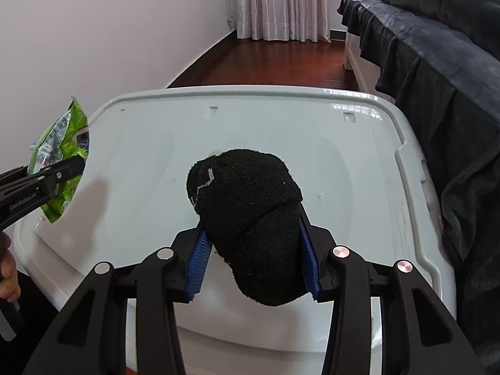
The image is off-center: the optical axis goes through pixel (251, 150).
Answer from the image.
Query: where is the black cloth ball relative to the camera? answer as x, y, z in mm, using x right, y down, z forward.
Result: (-4, 16, 89)
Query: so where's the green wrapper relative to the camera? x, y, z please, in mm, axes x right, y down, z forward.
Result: (-179, -19, 151)
